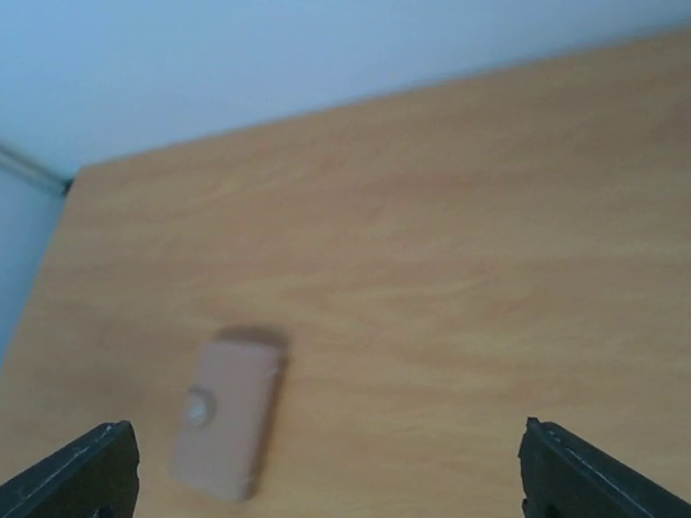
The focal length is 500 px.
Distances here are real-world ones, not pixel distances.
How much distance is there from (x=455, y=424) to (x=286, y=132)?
30.1 cm

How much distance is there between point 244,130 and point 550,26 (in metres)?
0.290

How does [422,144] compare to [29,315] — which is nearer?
[422,144]

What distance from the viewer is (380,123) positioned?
40.4cm

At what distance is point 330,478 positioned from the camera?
0.309 m

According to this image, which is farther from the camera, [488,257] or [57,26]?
[57,26]

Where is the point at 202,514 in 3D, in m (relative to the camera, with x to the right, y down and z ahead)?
(-0.103, 0.184, 0.348)

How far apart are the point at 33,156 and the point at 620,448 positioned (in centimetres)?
74.4

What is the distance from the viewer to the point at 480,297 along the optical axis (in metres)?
0.304

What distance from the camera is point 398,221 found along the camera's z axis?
35.7 cm

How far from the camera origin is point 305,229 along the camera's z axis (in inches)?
15.86

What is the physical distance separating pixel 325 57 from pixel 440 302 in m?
0.212

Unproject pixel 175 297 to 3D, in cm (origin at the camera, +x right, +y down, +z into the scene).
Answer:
(-15.8, 3.6, 45.8)

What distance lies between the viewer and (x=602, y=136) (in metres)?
0.302

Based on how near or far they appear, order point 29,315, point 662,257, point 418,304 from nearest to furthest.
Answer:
point 662,257, point 418,304, point 29,315

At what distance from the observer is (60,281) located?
23.12 inches

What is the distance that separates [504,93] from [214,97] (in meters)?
0.263

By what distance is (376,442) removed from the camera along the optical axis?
0.302 metres

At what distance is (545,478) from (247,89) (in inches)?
16.80

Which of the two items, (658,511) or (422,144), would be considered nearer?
(658,511)

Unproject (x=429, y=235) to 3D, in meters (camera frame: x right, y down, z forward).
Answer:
(0.057, -0.016, 0.339)

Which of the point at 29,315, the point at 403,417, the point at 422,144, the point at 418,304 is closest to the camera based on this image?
the point at 403,417

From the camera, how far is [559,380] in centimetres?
26.3
